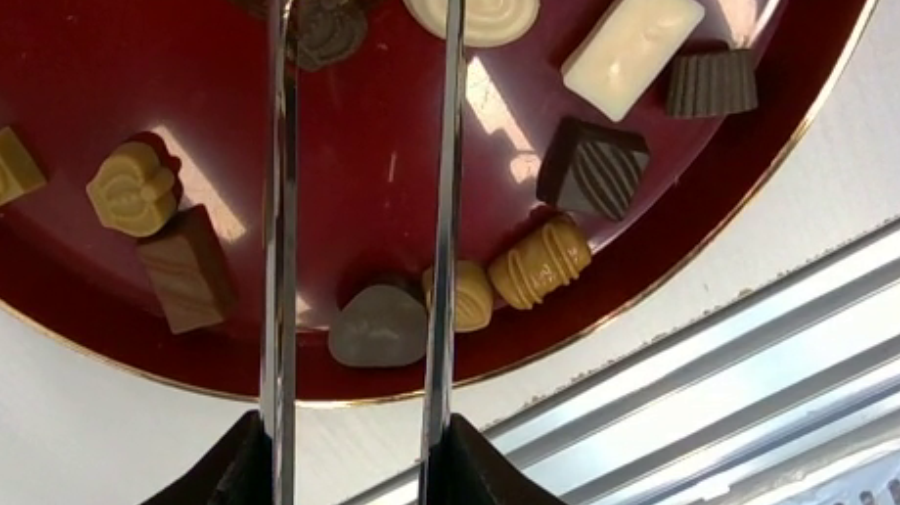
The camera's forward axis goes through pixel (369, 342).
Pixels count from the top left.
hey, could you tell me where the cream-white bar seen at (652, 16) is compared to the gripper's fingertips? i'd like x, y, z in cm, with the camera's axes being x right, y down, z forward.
[7.9, -10.5, 5.5]
